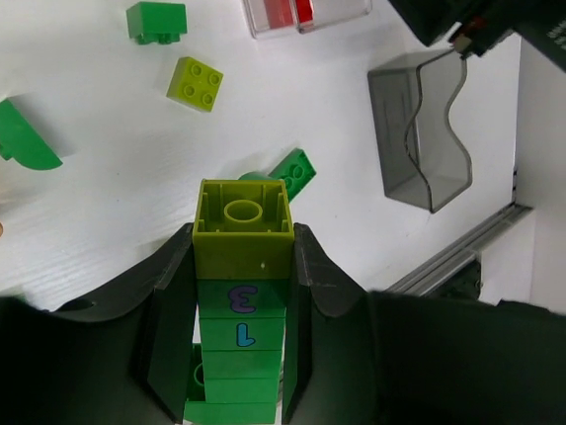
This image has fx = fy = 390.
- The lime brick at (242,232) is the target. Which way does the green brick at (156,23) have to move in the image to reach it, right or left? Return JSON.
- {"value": "right"}
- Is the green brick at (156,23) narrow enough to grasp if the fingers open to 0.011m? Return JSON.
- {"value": false}
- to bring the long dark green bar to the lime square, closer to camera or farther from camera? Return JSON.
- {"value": "farther"}
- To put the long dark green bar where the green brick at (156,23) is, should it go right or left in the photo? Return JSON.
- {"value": "left"}
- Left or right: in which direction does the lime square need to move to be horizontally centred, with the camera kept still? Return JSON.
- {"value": "right"}
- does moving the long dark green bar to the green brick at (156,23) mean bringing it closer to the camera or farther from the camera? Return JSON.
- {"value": "farther"}
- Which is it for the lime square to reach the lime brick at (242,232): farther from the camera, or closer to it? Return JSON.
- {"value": "closer"}
